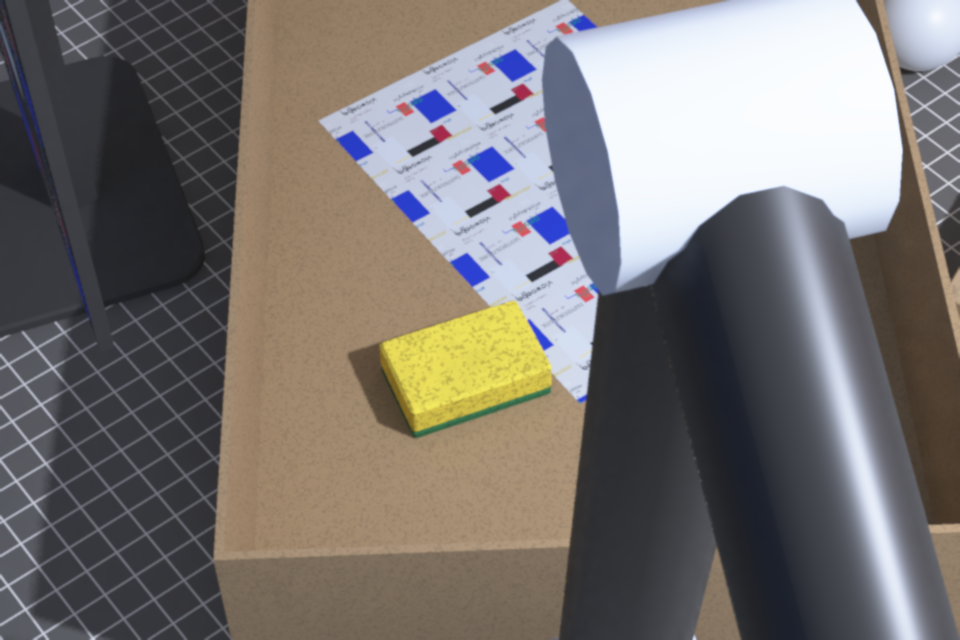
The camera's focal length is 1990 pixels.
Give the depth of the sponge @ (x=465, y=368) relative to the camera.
~118 centimetres.
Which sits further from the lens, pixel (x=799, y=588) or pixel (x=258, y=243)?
Pixel (x=258, y=243).
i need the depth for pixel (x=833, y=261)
~54 centimetres.
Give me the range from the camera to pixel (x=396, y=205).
~130 centimetres.
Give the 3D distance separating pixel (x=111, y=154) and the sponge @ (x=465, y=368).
~31 centimetres.
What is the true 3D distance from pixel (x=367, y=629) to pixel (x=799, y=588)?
~56 centimetres.
